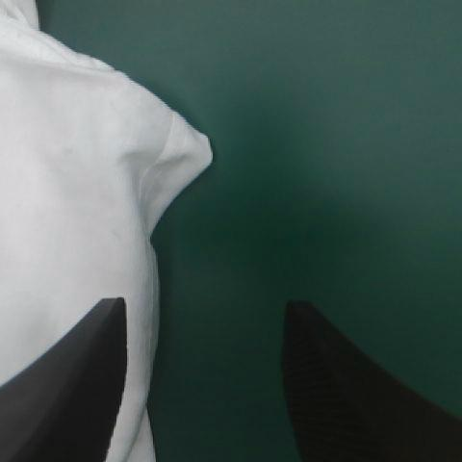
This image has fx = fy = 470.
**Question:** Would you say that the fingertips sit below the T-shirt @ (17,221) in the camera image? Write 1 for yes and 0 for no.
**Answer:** 1.

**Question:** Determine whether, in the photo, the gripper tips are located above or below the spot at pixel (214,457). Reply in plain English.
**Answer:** In the photo, the gripper tips are above the spot at pixel (214,457).

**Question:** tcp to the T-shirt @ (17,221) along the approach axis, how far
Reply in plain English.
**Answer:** In the pointing direction, the distance still to close between the jaws and the T-shirt @ (17,221) is 0.059 m.

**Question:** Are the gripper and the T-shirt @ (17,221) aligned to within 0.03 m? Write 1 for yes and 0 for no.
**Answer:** 0

